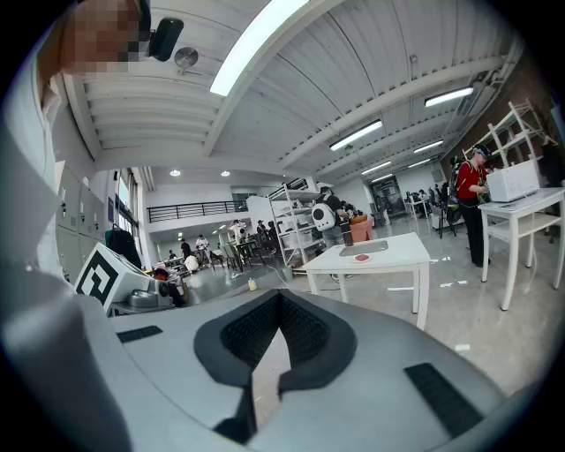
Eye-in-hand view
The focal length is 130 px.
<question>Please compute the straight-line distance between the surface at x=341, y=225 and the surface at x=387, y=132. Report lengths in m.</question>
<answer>3.74 meters</answer>
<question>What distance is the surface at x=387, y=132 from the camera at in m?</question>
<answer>2.66 meters</answer>
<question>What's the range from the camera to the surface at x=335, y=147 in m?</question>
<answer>2.60 meters</answer>
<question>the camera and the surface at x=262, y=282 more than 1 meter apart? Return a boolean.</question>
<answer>true</answer>
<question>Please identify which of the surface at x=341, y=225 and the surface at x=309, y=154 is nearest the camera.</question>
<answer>the surface at x=341, y=225</answer>
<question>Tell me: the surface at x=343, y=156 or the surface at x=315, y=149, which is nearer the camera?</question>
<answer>the surface at x=315, y=149</answer>
